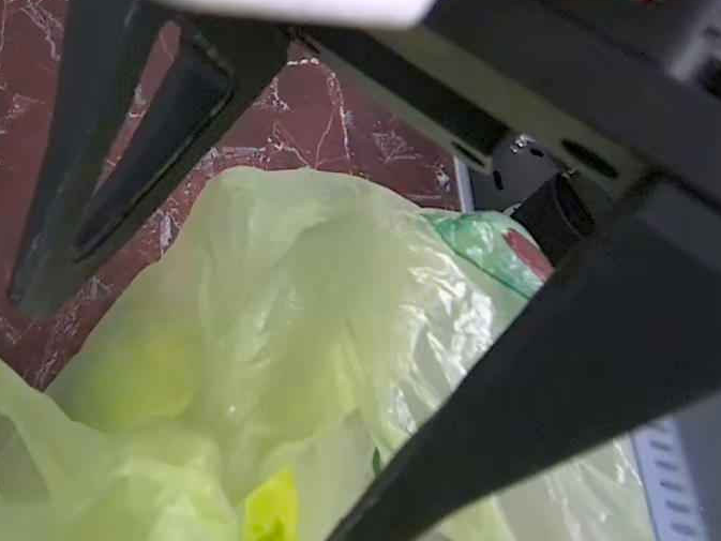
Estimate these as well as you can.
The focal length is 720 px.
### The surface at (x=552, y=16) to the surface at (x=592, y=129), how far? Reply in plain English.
I'd say 1.4 centimeters.

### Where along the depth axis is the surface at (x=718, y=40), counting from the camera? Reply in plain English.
9.5 centimeters, roughly.

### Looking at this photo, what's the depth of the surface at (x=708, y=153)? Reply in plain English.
Roughly 9.1 centimeters from the viewpoint.

